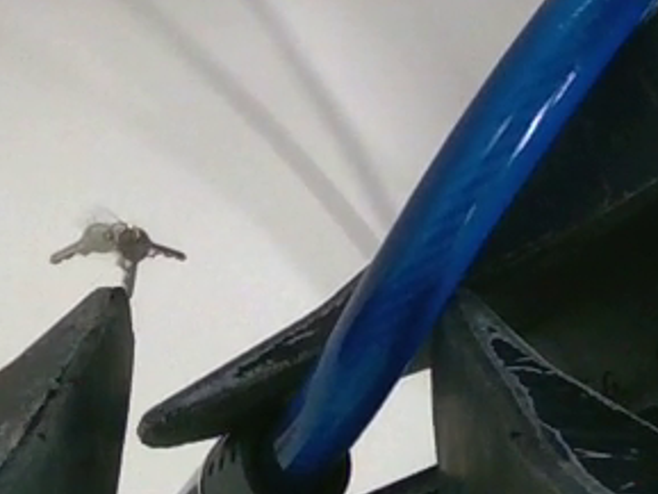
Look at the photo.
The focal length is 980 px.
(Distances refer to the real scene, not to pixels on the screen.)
pixel (611, 281) to pixel (76, 344) dist - 85 millimeters
closest to lens, pixel (19, 96) or pixel (410, 23) - Pixel (19, 96)
viewer distance to pixel (611, 281) - 156 millimeters
pixel (221, 51)-pixel (76, 344) closer to camera - Pixel (76, 344)
pixel (502, 474) z-depth - 100 millimeters
